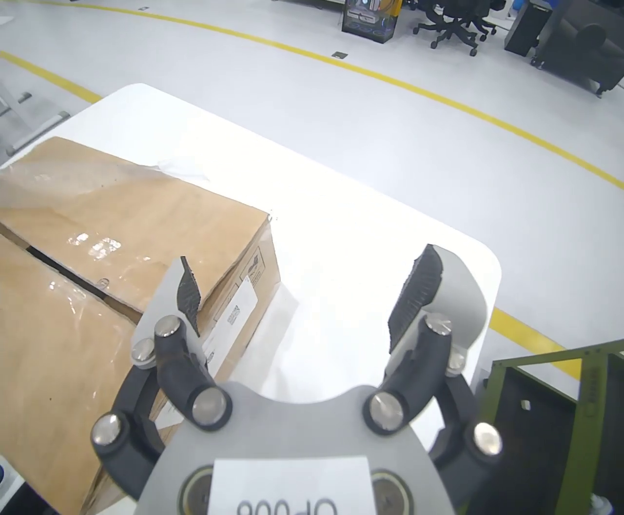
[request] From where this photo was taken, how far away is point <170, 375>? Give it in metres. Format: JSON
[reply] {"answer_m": 0.068}
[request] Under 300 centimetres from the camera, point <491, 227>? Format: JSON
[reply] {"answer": true}
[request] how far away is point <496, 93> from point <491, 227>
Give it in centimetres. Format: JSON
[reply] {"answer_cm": 149.1}
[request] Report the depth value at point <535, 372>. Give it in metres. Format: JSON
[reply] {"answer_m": 0.881}
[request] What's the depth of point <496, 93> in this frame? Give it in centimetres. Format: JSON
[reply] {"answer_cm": 177.6}
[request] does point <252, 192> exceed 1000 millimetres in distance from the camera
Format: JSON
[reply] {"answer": false}
